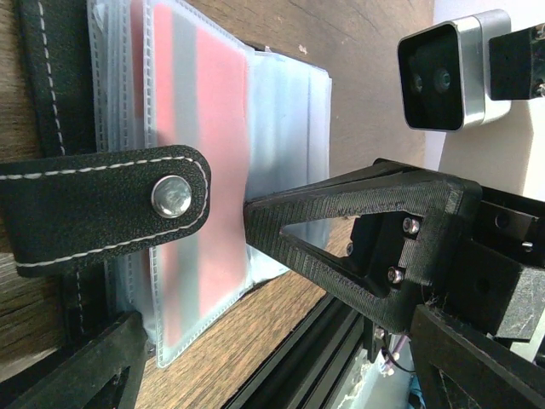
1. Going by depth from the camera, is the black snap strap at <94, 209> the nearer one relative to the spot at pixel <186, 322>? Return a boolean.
True
